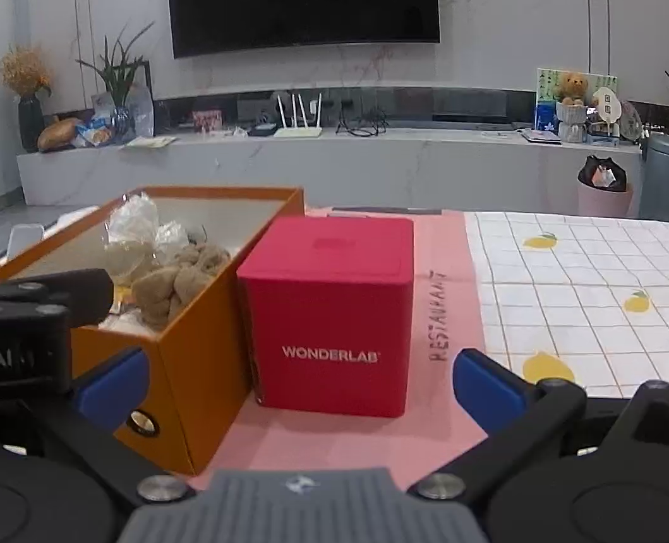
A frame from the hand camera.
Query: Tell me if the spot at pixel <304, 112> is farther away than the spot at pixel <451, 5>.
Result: yes
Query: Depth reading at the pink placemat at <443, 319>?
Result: 1.5 ft
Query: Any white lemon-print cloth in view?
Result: yes
